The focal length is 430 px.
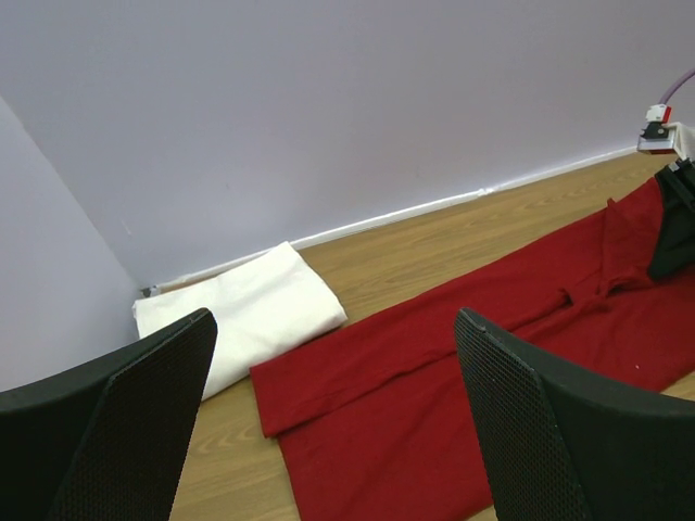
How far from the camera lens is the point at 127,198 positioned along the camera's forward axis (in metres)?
0.64

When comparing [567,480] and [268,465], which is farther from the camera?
[268,465]

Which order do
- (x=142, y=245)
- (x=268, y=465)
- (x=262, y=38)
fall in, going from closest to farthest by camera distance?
(x=268, y=465) → (x=262, y=38) → (x=142, y=245)

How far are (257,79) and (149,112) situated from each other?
0.15 metres

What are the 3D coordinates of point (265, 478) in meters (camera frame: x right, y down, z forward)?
(-0.084, 0.210, 0.417)

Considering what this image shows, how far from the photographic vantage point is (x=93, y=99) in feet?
1.80

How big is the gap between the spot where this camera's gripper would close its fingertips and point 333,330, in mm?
405

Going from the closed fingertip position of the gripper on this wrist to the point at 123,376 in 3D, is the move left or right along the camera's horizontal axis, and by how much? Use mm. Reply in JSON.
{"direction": "left", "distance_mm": 43}

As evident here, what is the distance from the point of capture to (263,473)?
422 millimetres

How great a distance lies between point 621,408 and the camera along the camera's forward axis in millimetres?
64

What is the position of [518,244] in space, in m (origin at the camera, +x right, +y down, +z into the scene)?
(0.241, -0.030, 0.609)

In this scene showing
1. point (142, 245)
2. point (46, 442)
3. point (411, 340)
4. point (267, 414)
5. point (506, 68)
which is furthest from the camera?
point (142, 245)

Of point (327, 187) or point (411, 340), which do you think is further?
point (327, 187)

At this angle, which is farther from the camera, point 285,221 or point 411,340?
point 285,221

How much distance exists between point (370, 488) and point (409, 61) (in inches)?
21.38

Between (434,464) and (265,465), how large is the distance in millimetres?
169

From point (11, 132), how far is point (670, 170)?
0.78m

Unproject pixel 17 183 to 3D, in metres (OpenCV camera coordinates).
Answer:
(-0.402, -0.099, 0.508)

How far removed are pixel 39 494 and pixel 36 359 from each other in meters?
0.49

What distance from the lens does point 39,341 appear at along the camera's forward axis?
0.47 metres

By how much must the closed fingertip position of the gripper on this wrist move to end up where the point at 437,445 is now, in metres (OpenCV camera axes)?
(0.089, 0.153, 0.256)

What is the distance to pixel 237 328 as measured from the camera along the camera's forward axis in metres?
0.53

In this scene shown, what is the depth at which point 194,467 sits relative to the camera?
0.44m

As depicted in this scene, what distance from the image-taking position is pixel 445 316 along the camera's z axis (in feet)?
1.72

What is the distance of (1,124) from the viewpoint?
0.51 m

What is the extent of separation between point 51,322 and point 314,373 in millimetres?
315

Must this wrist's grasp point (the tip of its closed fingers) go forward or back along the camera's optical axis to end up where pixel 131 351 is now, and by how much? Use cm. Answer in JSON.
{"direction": "back", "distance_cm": 4.5}
